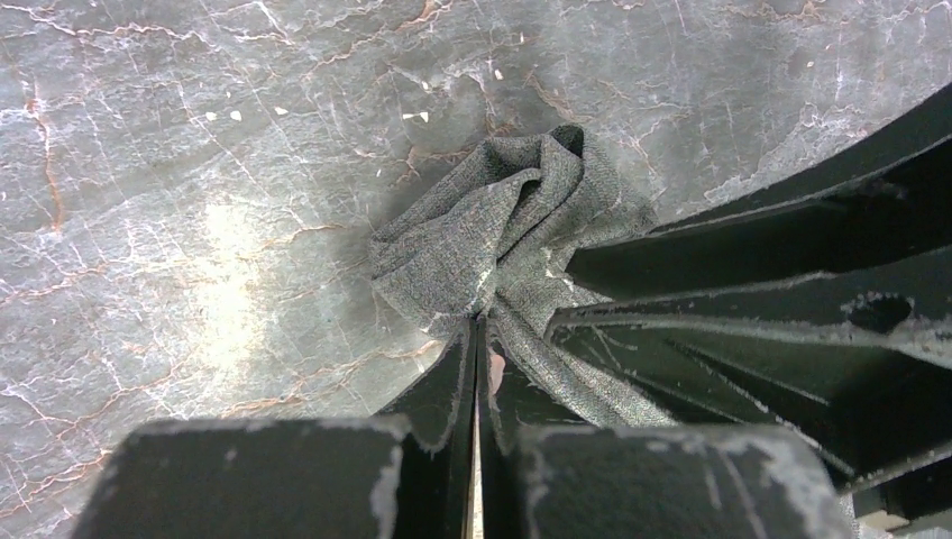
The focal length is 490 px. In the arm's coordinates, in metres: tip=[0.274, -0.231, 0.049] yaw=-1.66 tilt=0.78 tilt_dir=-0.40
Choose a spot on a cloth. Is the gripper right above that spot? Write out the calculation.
Cloth: pixel (533, 201)
Where the gripper would land: (448, 306)
Gap right in the image ≈ 0.021 m
Gap up in the image ≈ 0.040 m
Image right, in the arm's axes = (cos(yaw), sin(yaw)) = (cos(-1.66), sin(-1.66)) = (-0.089, -0.996)
Image up, in the arm's axes = (-sin(yaw), cos(yaw)) = (0.996, -0.089)
Move = gap right × image right + gap up × image up = 0.021 × (-0.089, -0.996) + 0.040 × (0.996, -0.089) = (0.038, -0.024) m
Target = tip + move = (0.274, -0.231) + (0.038, -0.024) = (0.312, -0.255) m
Length of the move = √(0.038² + (-0.024)²) = 0.045 m
Lined up (within 0.02 m)? 0.045 ≥ 0.02, so no
